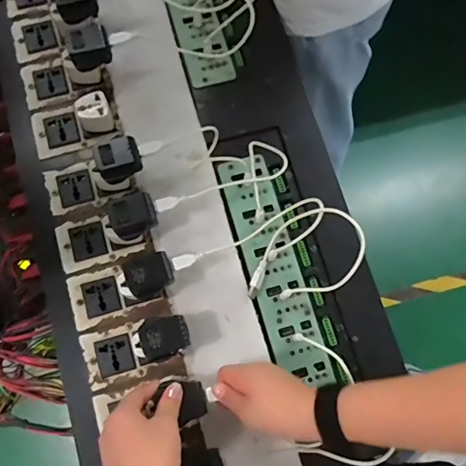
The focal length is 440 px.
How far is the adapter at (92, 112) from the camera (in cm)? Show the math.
Edge pixels: (90, 92), (104, 133)
Physical span ≈ 5.4 cm
Span in pixels = sqrt((104 - 90)^2 + (133 - 92)^2) = 43 px
Distance from the camera = focal length * physical span / span in pixels = 440 * 5.4 / 43 = 55.3 cm
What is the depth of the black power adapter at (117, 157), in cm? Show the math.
Edge pixels: (95, 170), (138, 149)
Physical span ≈ 5.4 cm
Span in pixels = sqrt((138 - 95)^2 + (170 - 149)^2) = 48 px
Distance from the camera = focal length * physical span / span in pixels = 440 * 5.4 / 48 = 49.5 cm
